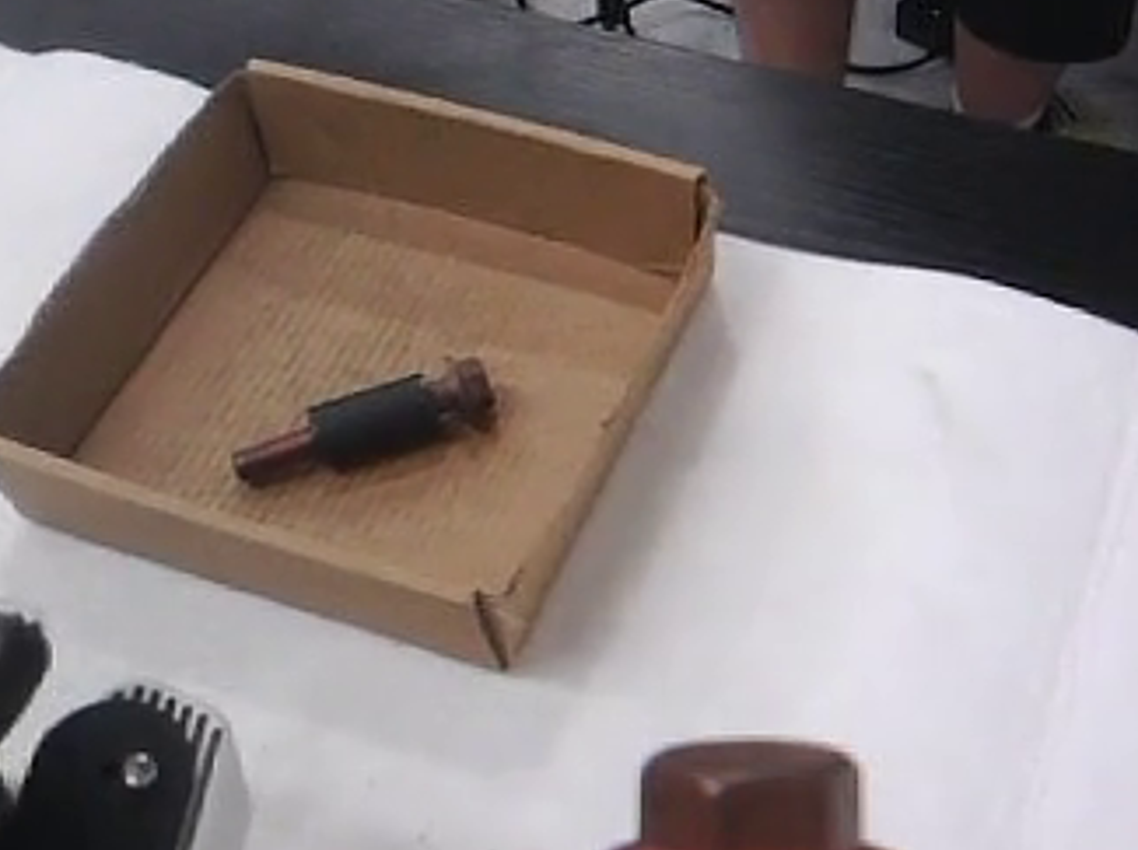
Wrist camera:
The cardboard box at (470, 159): how wide?
Options: 17cm | 34cm | 24cm | 50cm
=> 17cm
closer one? the bolt at (747, 820) / the cardboard box at (470, 159)
Options: the bolt | the cardboard box
=> the bolt
